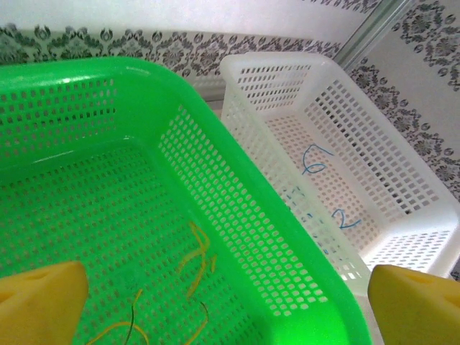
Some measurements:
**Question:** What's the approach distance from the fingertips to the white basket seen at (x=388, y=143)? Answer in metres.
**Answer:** ~0.357 m

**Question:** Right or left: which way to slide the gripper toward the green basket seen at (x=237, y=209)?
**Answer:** right

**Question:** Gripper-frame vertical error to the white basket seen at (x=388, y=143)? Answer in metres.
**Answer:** down 0.079 m

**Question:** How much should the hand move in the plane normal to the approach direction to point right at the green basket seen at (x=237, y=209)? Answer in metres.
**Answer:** right 0.011 m, then down 0.092 m

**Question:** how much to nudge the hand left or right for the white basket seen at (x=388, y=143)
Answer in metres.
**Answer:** right 0.257 m

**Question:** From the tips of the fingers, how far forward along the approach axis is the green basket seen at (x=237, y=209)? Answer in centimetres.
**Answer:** ~18.3 cm

